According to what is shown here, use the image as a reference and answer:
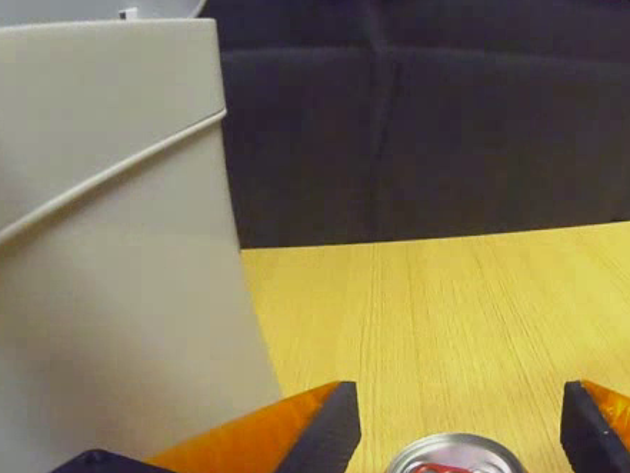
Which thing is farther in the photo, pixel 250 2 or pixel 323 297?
pixel 323 297

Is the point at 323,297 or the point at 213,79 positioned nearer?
the point at 213,79

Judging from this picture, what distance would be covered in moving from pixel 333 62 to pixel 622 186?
0.39 metres

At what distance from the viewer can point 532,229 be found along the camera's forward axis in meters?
0.52

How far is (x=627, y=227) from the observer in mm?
489

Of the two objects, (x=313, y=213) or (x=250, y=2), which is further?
(x=313, y=213)

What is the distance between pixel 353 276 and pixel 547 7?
0.38m

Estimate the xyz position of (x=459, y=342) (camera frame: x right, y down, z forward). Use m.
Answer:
(0.123, 0.109, 0.384)

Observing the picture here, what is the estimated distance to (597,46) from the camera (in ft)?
1.19

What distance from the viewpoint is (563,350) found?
13.43 inches

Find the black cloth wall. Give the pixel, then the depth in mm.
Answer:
(547,119), 428 mm

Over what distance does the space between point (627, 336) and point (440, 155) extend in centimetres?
28.9

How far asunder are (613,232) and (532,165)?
0.521ft

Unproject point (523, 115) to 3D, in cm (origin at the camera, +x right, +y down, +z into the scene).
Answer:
(21.5, -14.6, 42.8)

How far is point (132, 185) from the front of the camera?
13.8cm

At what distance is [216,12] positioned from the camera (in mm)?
397

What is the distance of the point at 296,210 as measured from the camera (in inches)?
21.21

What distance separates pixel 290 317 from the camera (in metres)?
0.46
